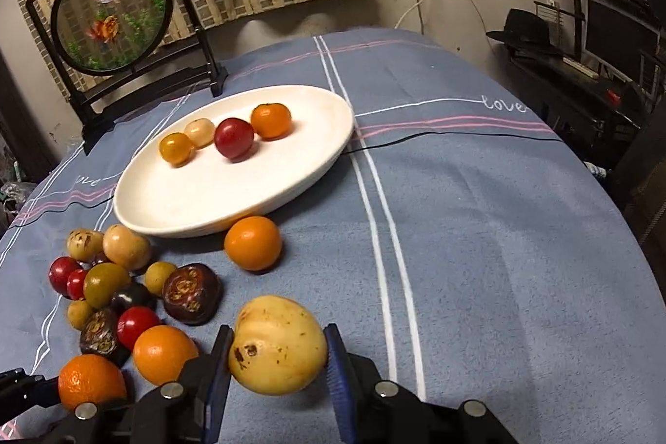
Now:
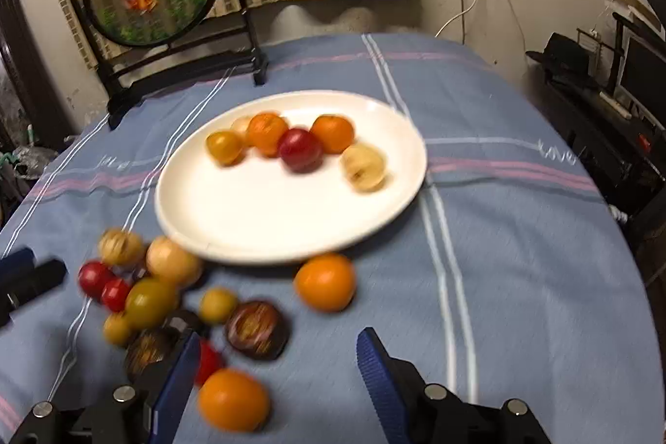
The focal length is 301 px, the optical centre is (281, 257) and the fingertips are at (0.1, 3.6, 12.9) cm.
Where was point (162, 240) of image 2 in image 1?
[113, 227]
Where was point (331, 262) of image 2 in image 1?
[254, 222]
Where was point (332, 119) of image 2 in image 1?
[266, 107]
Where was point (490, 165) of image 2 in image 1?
[427, 123]
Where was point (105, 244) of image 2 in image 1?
[71, 242]
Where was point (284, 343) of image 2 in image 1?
[216, 301]
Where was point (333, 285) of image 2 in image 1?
[257, 241]
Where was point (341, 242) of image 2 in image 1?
[266, 205]
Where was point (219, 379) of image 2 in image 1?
[150, 335]
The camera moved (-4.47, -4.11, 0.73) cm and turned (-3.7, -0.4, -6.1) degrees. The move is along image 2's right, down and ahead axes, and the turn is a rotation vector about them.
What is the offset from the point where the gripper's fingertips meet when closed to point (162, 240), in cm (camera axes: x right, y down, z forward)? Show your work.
In image 1: (113, 227)
Lens distortion: too large to triangulate
Estimated depth ≈ 21.7 cm
Right of the camera ≈ -9.1 cm
Down from the camera ≈ -1.3 cm
From the fingertips = (right, down, depth) - fingertips = (-9.1, -1.3, 21.7) - (0.1, 3.6, 12.9) = (-9.2, -4.9, 8.8) cm
Between the fingers? no
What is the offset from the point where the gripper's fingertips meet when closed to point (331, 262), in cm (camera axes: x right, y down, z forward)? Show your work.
In image 1: (254, 222)
Lens distortion: small
Corrected for the turn = (254, 222) rotated by (3.7, 0.4, 6.1) degrees = (261, 200)
Disparity in x = 261 - 331 = -70 px
Pixels from centre = 261 - 281 = -20 px
Depth = (focal length * move right - pixels from centre * move ahead) / disparity = (301 * (-4.47) - (-20) * 0.73) / (-70) = (-1345.47 - (-14.6)) / (-70) = -1330.87 / (-70) = 19.0 cm
Right of the camera = (x - centre x) * depth / focal length = (331 - 281) * 19.0 / 301 = 3.2 cm
Down from the camera = (y - centre y) * depth / focal length = (262 - 257) * 19.0 / 301 = 0.3 cm
From the fingertips = (right, down, depth) - fingertips = (3.2, 0.3, 19.0) - (0.1, 3.6, 12.9) = (3.1, -3.3, 6.1) cm
Between the fingers? no
